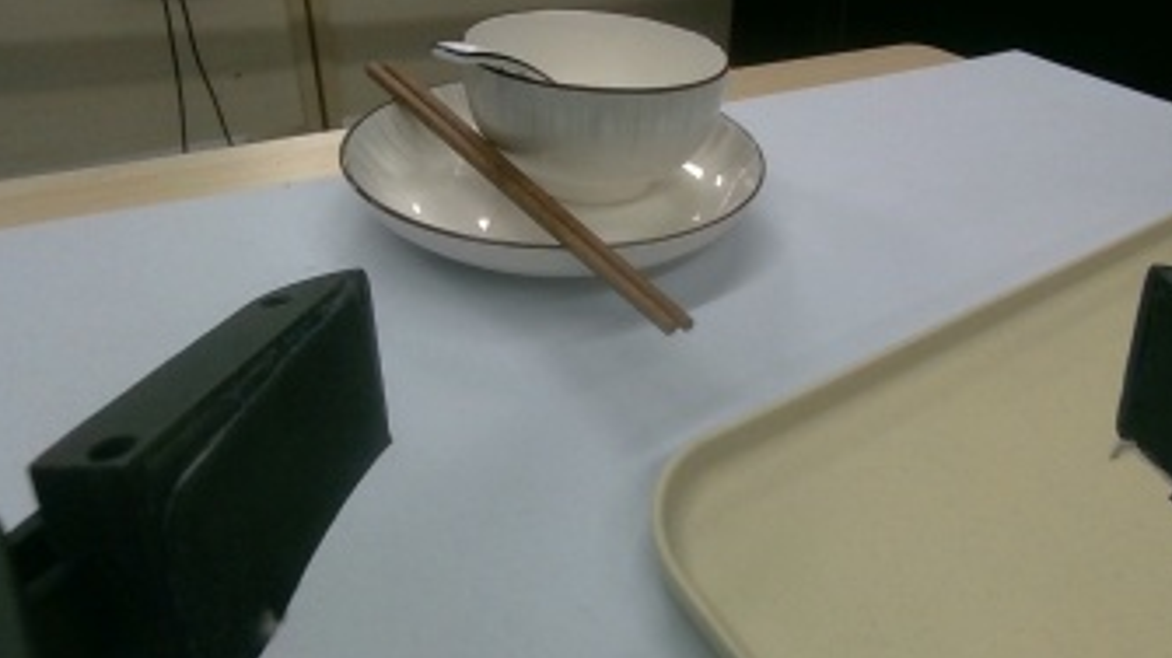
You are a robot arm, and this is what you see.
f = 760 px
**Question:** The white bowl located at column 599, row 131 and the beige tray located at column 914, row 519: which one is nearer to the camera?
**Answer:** beige tray

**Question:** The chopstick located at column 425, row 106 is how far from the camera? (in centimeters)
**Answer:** 33.8

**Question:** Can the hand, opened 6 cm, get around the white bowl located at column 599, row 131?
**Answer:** No.

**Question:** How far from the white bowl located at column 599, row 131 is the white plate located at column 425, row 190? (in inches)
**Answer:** 3.8

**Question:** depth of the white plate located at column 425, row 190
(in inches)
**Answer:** 13.3

